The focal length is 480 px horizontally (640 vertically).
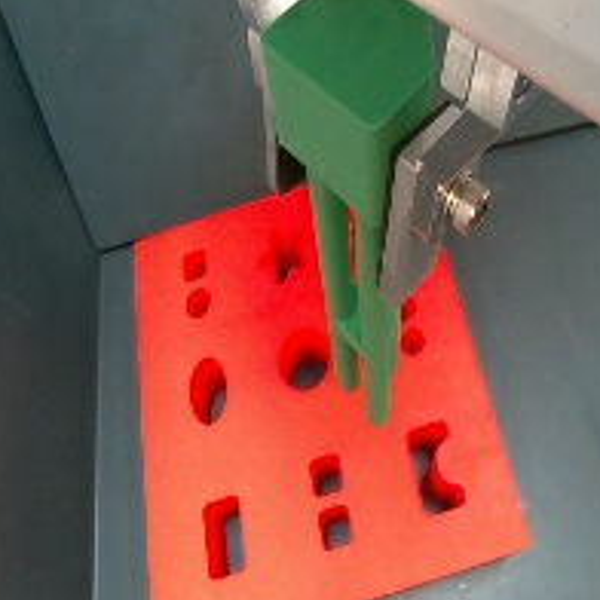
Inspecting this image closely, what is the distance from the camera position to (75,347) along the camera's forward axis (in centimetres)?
39.2

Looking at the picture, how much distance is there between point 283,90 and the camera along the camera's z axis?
0.415ft

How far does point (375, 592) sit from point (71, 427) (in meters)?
0.244

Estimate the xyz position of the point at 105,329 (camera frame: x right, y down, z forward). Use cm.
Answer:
(-16.8, 1.9, 42.0)

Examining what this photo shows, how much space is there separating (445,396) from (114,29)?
0.334 m

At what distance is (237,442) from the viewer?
320 mm

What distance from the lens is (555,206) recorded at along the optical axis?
0.403 meters

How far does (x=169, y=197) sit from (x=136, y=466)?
6.95 inches

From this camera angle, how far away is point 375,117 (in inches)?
4.32

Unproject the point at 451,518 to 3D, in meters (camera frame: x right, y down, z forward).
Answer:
(0.092, 0.100, 0.285)

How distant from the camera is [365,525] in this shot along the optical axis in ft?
0.954

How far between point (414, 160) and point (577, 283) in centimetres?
33.4

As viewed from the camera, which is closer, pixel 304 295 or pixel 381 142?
pixel 381 142

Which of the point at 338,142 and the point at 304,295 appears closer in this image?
the point at 338,142

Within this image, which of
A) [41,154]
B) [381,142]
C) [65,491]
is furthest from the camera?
[41,154]

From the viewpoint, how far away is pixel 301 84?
0.389 feet

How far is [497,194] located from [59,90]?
37.7cm

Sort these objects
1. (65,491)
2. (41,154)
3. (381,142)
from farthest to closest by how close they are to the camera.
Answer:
(41,154)
(65,491)
(381,142)

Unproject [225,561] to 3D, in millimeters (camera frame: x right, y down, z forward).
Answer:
(-52, 138, 334)

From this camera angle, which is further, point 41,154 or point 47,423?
point 41,154

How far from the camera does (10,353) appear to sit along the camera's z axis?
1.099 ft

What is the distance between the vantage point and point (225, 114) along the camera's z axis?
414 mm

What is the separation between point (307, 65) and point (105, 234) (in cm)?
36.9
